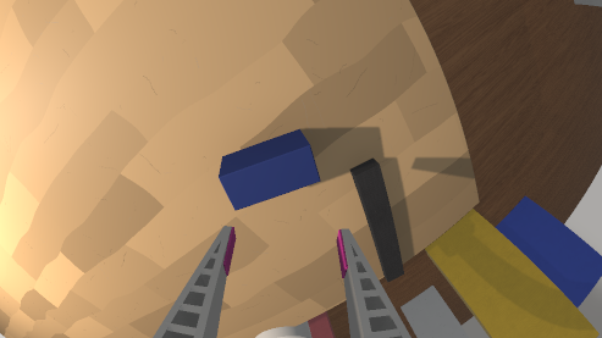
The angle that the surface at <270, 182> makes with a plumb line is 90 degrees.
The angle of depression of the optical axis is 62 degrees.
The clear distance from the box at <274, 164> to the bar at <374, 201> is 40 millimeters.
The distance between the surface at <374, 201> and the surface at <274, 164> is 114 millimeters.
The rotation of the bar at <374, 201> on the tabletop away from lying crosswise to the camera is 67 degrees.
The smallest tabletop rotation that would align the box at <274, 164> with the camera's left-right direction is 16 degrees.
